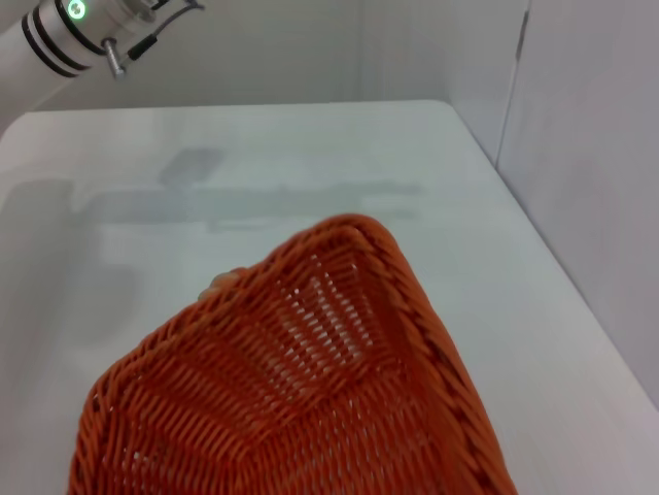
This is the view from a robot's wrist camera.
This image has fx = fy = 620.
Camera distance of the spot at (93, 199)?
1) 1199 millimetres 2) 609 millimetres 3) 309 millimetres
2

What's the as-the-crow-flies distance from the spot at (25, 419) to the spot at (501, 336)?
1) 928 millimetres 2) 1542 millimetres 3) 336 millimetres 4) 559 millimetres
3

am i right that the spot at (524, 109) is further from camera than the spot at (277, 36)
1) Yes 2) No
2

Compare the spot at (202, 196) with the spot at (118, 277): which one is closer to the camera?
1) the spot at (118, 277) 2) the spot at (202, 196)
1

